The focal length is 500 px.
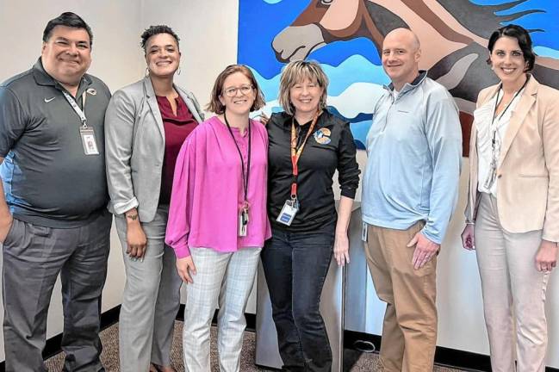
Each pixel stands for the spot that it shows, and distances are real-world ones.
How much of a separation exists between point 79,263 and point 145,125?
72cm

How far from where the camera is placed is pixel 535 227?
2053 mm

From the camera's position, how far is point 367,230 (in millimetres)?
2332

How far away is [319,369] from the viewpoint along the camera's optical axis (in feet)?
7.46

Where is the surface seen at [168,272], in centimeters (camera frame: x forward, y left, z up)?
(251, 56, -43)

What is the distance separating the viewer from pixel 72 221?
2.23 metres

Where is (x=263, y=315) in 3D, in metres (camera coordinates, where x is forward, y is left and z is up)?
(2.65, 0.09, -0.69)

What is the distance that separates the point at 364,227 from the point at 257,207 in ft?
1.81

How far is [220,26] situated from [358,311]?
1965mm

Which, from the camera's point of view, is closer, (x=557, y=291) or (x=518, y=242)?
(x=518, y=242)

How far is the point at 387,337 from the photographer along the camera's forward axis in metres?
2.46

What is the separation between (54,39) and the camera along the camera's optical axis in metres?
2.15

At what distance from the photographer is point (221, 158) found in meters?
2.06

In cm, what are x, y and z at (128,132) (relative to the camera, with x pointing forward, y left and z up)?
(221, 67, 24)

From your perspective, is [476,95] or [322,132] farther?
[476,95]

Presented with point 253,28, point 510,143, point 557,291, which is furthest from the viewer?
point 253,28

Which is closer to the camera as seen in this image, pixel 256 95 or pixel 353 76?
pixel 256 95

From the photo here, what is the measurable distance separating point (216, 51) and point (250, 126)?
3.97 feet

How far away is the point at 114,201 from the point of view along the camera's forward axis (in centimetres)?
221

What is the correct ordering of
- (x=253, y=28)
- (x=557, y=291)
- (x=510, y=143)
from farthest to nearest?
1. (x=253, y=28)
2. (x=557, y=291)
3. (x=510, y=143)

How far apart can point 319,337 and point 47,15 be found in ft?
7.06

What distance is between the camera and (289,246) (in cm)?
221

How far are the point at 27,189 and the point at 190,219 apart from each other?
716mm
